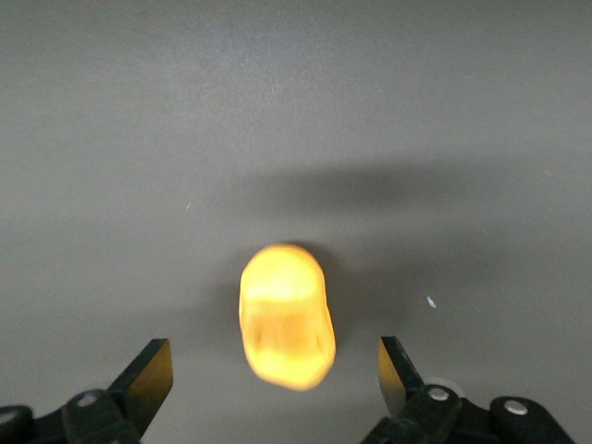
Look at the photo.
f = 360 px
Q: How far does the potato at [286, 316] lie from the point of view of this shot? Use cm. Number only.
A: 20.6
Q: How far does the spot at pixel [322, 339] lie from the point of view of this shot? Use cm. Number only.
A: 21.3
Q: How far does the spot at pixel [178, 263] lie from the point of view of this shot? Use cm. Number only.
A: 24.4
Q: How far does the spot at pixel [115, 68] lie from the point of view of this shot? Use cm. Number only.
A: 21.6
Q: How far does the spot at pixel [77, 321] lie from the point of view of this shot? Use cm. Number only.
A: 25.4
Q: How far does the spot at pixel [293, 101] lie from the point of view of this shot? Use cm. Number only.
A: 22.0
